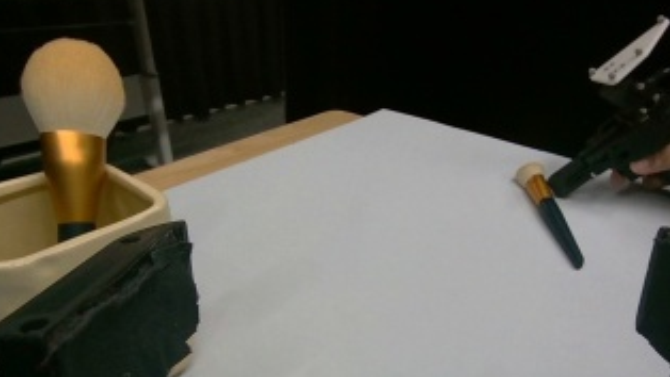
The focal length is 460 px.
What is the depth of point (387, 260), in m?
0.379
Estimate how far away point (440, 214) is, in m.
0.448
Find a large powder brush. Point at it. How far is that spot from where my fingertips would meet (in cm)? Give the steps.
Where the fingertips would meet: at (415, 252), depth ≈ 11.2 cm
Large powder brush: at (73, 92), depth ≈ 22.6 cm
Ahead = object depth - fingertip depth = 22.6 - 11.2 = 11.4 cm
Right of the fingertips ≈ -15.7 cm
Down from the fingertips ≈ -7.2 cm
Distance = sqrt(ahead^2 + right^2 + down^2) = sqrt(11.4^2 + (-15.7)^2 + (-7.2)^2) = 20.7 cm
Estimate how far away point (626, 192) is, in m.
0.510
